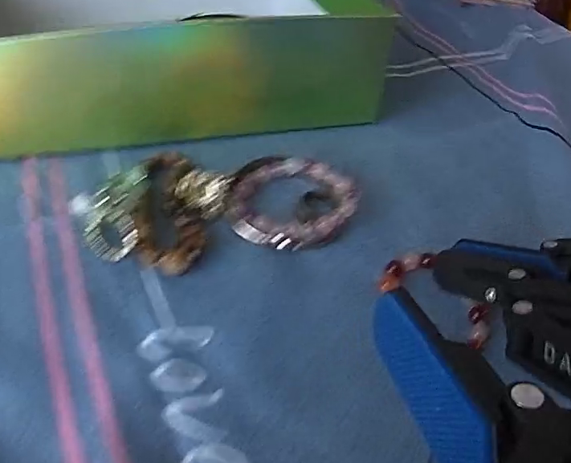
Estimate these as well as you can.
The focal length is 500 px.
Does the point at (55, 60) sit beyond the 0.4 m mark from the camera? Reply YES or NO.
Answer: NO
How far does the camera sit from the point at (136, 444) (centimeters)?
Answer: Depth: 15.1 cm.
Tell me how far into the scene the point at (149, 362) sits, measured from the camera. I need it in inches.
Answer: I'd estimate 6.9 in.
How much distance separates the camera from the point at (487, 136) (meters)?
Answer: 0.319 m.
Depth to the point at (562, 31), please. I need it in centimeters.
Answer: Close to 51.6 cm.
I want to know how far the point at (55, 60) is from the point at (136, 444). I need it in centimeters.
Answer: Roughly 17.7 cm.
